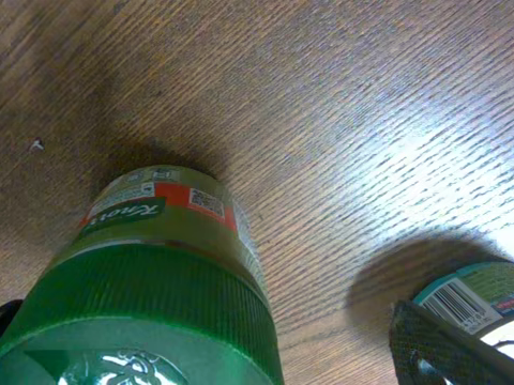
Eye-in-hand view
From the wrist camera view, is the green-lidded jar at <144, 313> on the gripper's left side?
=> yes
